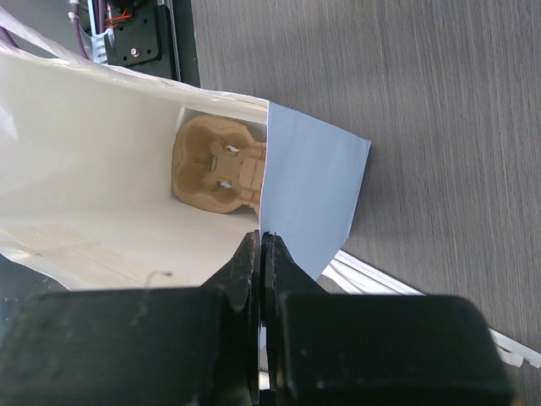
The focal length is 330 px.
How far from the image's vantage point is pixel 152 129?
0.32 meters

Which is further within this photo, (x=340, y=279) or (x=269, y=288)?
(x=340, y=279)

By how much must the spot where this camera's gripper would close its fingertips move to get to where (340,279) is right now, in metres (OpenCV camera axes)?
(0.083, 0.072, 0.238)

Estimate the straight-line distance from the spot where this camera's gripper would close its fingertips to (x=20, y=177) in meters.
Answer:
0.20

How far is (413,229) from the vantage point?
0.36 metres

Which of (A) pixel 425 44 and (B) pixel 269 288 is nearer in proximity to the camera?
(B) pixel 269 288

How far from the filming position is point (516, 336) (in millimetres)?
339

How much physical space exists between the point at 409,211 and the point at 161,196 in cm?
26.9

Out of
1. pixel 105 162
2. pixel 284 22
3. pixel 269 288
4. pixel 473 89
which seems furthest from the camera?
pixel 284 22

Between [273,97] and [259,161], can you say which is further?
[273,97]

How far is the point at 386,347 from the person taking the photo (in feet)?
0.10

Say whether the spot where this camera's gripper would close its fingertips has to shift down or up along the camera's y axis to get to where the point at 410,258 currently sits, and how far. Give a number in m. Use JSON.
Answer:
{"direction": "down", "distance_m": 0.044}

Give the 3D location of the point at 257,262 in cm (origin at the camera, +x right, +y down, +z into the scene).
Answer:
(-0.5, 1.9, 10.7)

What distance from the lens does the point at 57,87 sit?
0.782 ft

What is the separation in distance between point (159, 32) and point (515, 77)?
0.42 metres

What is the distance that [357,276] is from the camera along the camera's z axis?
0.38 metres

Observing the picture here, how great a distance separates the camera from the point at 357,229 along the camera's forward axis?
38.1cm

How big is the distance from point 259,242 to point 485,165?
1.008 ft

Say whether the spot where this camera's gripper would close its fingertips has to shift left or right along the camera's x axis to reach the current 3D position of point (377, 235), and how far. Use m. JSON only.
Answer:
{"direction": "right", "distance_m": 0.123}

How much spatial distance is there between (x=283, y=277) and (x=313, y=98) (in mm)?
328

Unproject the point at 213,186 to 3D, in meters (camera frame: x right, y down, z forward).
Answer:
(-0.066, -0.018, 0.378)

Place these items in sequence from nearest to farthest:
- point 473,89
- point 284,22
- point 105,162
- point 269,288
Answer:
point 269,288 → point 105,162 → point 473,89 → point 284,22

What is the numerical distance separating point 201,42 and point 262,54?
0.09 meters

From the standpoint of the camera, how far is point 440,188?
0.35 metres

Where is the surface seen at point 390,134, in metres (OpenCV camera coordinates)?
(0.130, -0.074, 0.361)

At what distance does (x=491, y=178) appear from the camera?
334 mm

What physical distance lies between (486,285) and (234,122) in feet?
1.04
